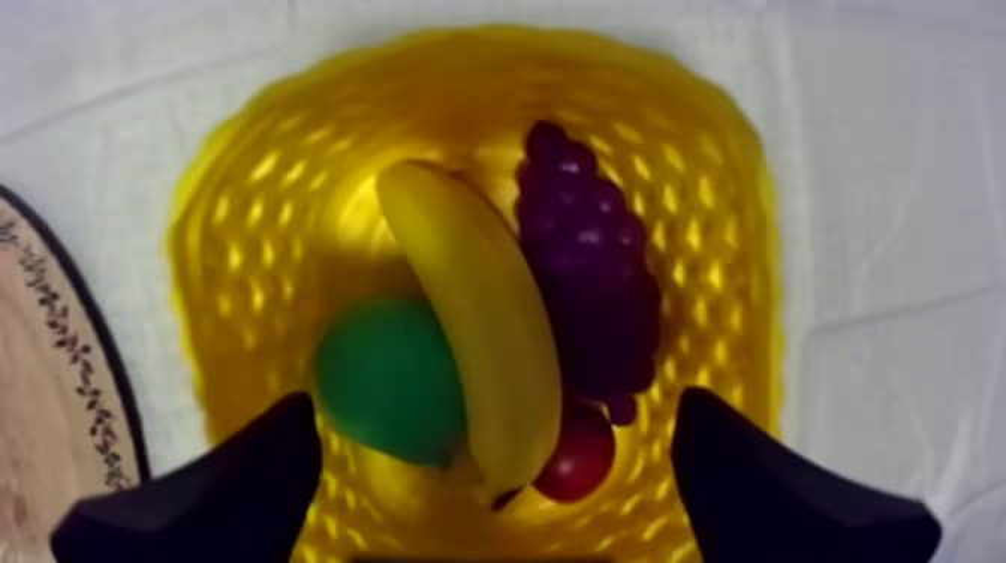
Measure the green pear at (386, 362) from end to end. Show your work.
Physical span ≈ 5.9 cm
Opposite edges: (380, 299), (396, 457)
Apparent span = √((396 − 380)² + (457 − 299)²) = 159 px
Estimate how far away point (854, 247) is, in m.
0.27
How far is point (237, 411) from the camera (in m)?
0.16
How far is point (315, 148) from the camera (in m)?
0.18
